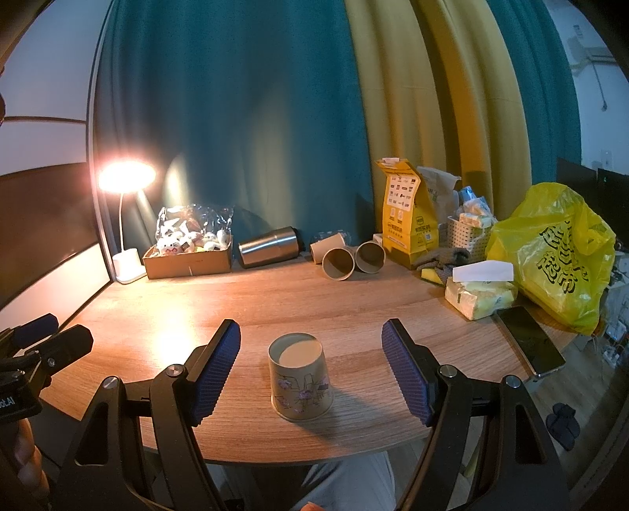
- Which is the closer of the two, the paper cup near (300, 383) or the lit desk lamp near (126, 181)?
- The paper cup is nearer the lens.
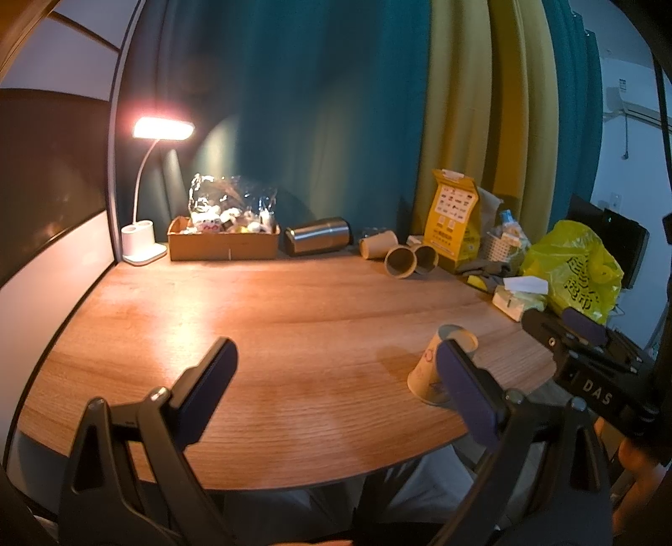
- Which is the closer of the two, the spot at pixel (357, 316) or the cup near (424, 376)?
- The cup near (424, 376) is nearer the lens.
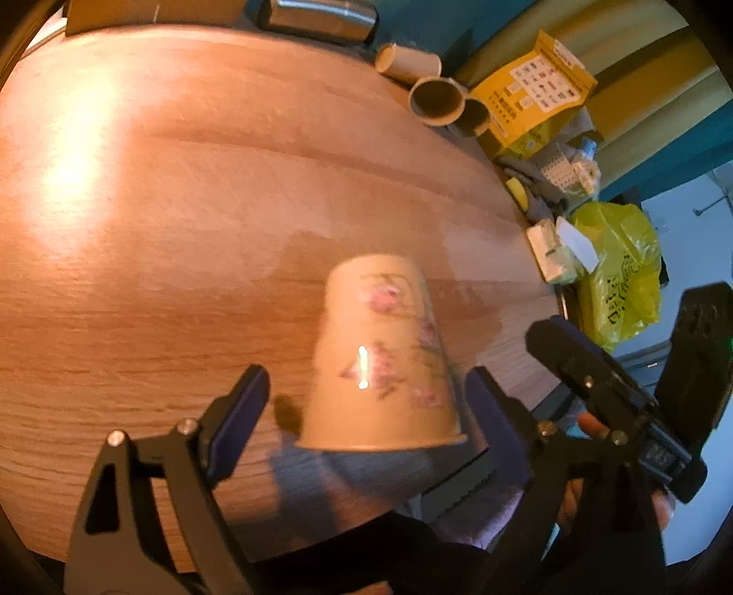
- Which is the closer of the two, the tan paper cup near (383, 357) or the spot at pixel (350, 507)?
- The tan paper cup near (383, 357) is nearer the lens.
